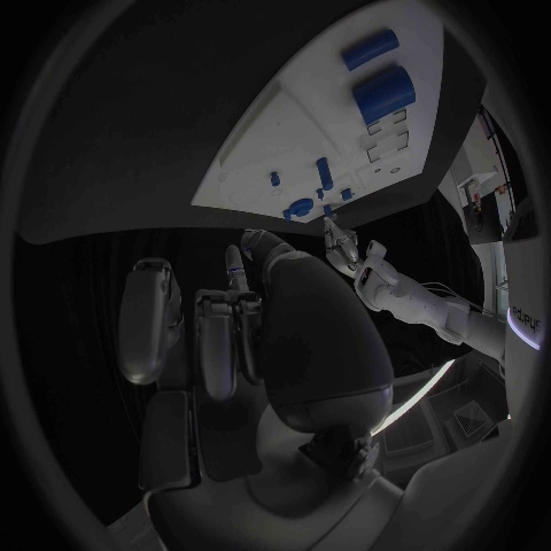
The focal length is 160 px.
The depth at the point at column 372, row 158 is 190 millimetres.
From the look of it, the point at column 177, row 163 is 163 millimetres from the camera.
The point at column 315, row 110 has a depth from the camera of 128 millimetres.
From the viewpoint of this photo, the point at column 165, row 199 is 216 millimetres away.
The camera is separated from the point at column 186, row 156 by 159 millimetres.
